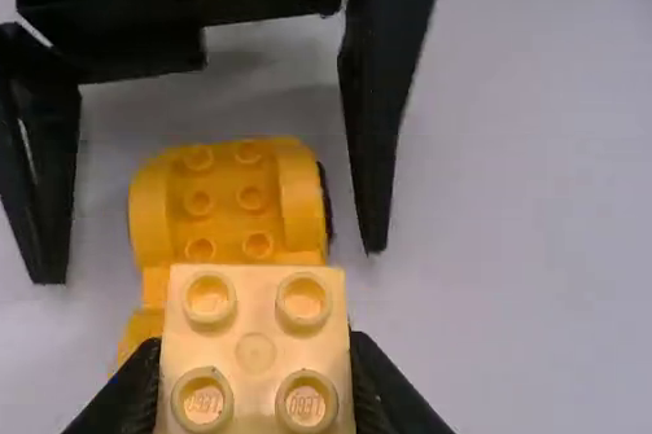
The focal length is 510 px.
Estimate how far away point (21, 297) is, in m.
0.167
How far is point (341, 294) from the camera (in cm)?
9.0
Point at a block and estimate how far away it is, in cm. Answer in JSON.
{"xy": [256, 410], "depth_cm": 8.0}
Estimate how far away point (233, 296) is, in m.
0.087
